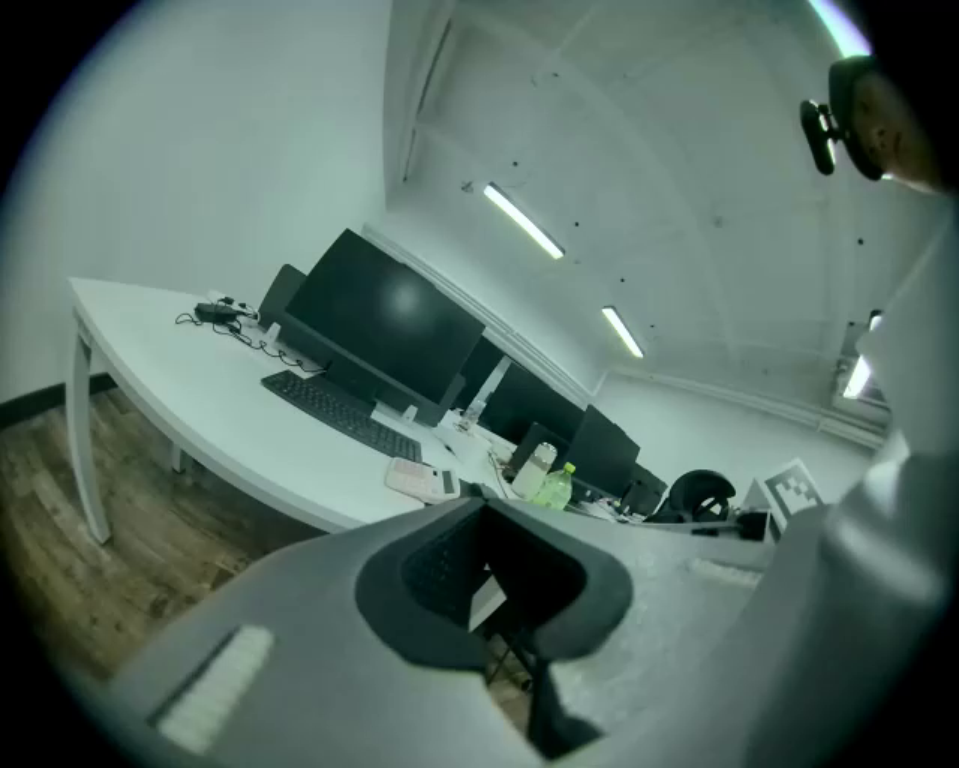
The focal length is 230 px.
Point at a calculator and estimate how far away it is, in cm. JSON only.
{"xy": [418, 476], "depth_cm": 44.7}
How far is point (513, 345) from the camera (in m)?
3.405
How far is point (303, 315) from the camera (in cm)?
51.0
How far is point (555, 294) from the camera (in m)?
3.436
